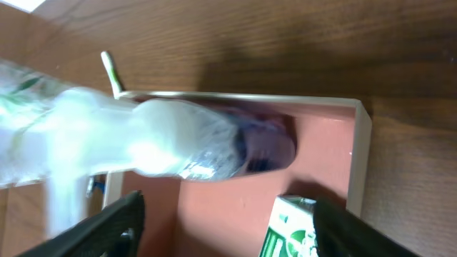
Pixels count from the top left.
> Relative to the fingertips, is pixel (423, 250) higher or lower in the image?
lower
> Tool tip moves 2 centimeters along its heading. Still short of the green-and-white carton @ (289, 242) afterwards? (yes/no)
yes
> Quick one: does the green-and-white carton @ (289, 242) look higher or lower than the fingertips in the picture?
lower
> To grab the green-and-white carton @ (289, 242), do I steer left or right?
right
